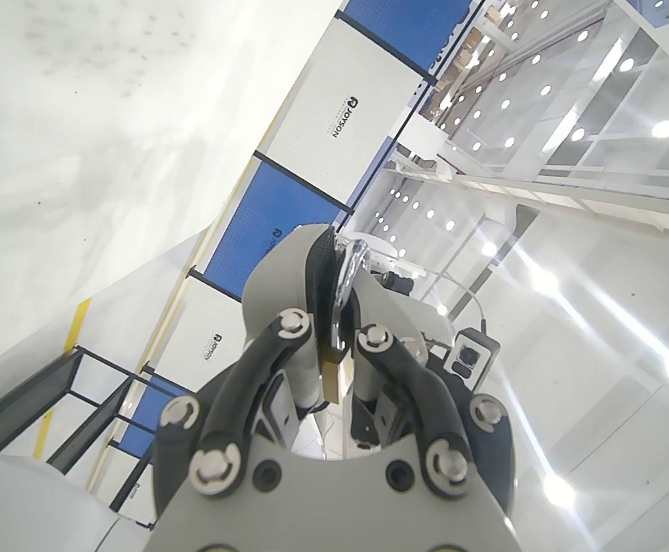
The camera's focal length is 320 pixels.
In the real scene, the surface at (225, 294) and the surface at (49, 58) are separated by three hundred eighty-five centimetres, point to point.
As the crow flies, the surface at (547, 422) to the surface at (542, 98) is seven hundred ninety centimetres.
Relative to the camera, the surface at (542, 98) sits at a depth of seven hundred forty centimetres.
